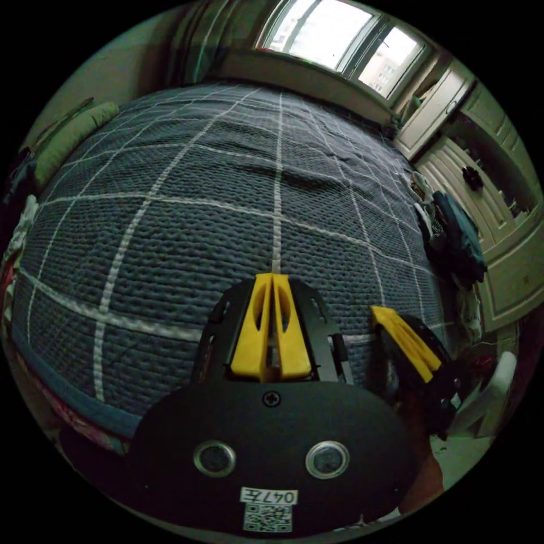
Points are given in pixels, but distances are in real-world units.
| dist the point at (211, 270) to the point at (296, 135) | 634 mm |
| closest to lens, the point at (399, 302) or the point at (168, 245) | the point at (168, 245) |
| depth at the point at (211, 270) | 202 mm |
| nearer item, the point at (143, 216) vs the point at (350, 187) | the point at (143, 216) |
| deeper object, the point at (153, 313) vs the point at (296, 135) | the point at (296, 135) |
